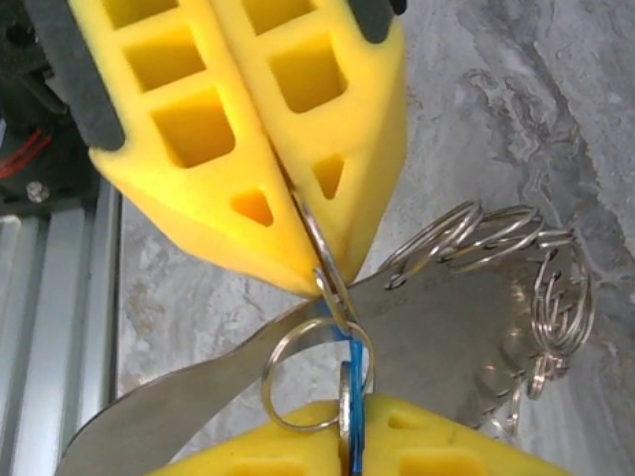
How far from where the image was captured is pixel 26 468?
268 mm

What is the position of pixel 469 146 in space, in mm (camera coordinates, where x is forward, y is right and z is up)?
(369, 107, 65)

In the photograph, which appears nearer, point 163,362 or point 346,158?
point 346,158

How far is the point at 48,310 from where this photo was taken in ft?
1.050

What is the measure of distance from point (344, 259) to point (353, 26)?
3.6 centimetres

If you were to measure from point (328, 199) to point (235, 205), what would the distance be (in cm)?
1.4

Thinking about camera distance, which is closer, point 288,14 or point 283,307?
point 288,14

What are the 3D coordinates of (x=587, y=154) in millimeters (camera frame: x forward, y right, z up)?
(356, 186, 58)

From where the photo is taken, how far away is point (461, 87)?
0.407m

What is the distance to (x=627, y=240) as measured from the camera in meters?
0.313

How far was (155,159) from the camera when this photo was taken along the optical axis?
0.258 feet

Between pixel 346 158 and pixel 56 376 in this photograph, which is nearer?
pixel 346 158

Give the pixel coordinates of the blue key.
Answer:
(353, 357)

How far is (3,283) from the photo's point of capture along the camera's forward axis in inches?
13.09

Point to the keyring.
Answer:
(266, 380)

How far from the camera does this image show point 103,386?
0.290 metres

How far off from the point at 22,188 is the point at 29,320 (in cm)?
9.9

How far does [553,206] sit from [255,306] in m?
0.196

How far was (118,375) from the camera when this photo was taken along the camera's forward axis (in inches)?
11.48
